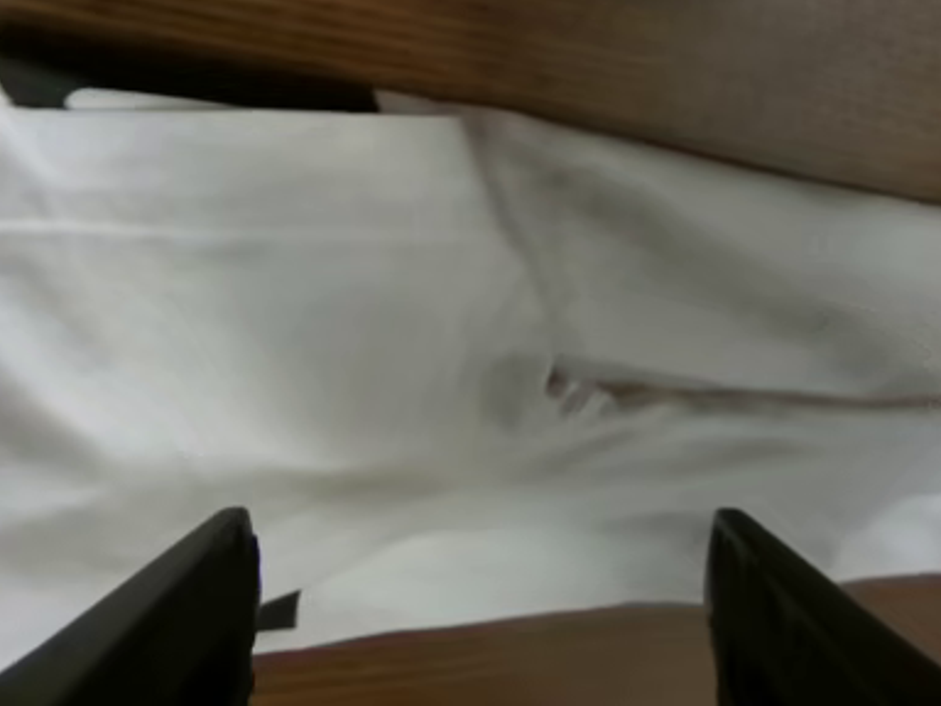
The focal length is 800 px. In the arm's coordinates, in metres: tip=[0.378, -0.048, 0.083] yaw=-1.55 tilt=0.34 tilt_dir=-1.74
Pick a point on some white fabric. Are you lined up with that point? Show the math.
White fabric: at (483, 339)
Going straight down, the gripper lands at: (341, 214)
Offset right in the picture ≈ 0.033 m
Offset up in the picture ≈ -0.041 m
Picture right, in the arm's axes = (cos(yaw), sin(yaw)) = (cos(-1.55), sin(-1.55)) = (0.021, -1.000)
Picture up, in the arm's axes = (-sin(yaw), cos(yaw)) = (1.000, 0.021)
Move = offset right × picture right + offset up × picture up = 0.033 × (0.021, -1.000) + (-0.041) × (1.000, 0.021) = (-0.040, -0.034) m
Target = tip + move = (0.378, -0.048) + (-0.040, -0.034) = (0.338, -0.082) m
Distance to move = √((-0.040)² + (-0.034)²) = 0.052 m
Lined up (within 0.02 m)? 0.052 ≥ 0.02, so no
